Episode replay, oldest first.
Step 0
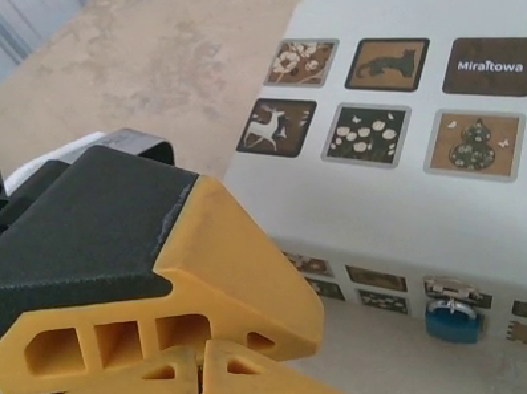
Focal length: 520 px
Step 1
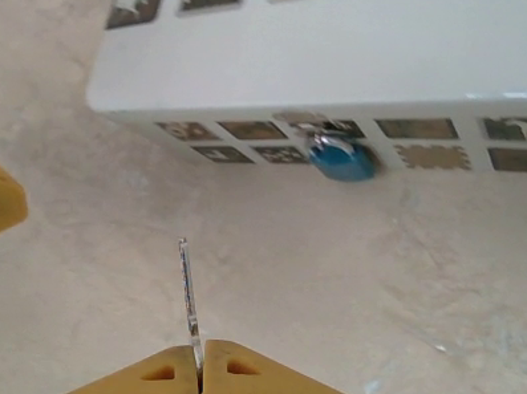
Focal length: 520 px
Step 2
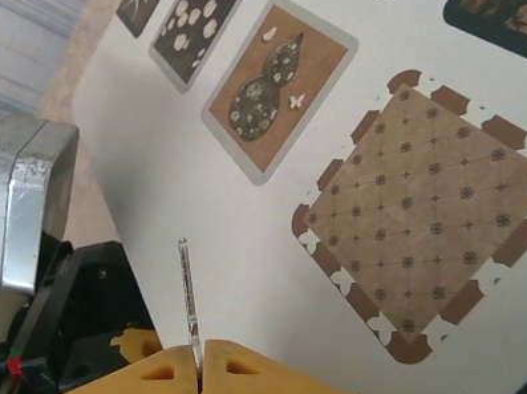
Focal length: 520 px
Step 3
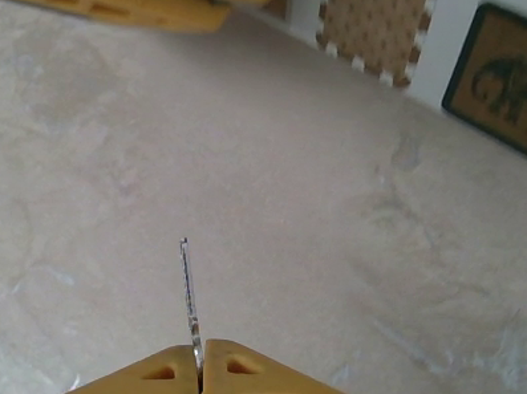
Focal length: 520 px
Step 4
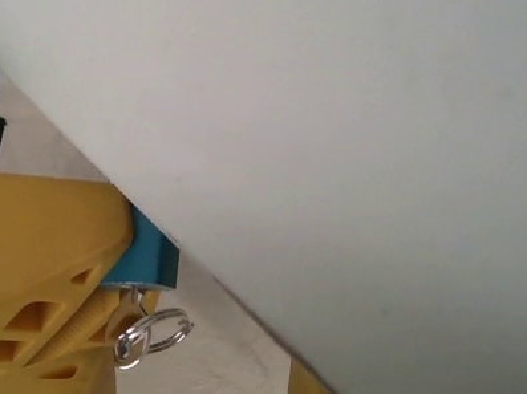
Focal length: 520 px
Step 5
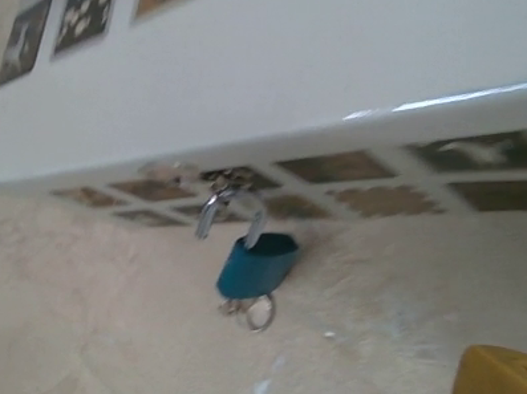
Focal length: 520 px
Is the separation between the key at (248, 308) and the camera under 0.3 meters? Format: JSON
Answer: {"answer": true}
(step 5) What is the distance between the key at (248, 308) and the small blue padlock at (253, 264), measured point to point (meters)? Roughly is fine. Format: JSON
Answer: {"answer_m": 0.03}
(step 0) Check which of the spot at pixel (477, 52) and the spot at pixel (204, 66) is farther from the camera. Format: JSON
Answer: {"answer": "spot at pixel (204, 66)"}
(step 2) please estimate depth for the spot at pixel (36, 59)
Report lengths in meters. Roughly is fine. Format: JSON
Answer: {"answer_m": 0.57}
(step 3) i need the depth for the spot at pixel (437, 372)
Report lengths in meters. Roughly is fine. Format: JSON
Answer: {"answer_m": 0.16}
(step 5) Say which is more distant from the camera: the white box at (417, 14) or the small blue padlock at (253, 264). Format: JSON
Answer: {"answer": "small blue padlock"}
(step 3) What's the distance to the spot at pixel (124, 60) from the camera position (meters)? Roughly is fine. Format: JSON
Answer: {"answer_m": 0.23}
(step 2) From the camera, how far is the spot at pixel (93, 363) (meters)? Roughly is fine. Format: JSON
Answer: {"answer_m": 0.15}
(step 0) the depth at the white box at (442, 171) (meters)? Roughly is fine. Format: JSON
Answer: {"answer_m": 0.26}
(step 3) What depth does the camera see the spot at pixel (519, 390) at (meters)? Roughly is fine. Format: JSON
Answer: {"answer_m": 0.15}
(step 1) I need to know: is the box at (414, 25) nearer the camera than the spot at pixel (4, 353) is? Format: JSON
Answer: {"answer": true}
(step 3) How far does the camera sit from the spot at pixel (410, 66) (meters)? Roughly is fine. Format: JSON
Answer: {"answer_m": 0.12}
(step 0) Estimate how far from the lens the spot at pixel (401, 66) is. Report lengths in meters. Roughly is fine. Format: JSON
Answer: {"answer_m": 0.29}
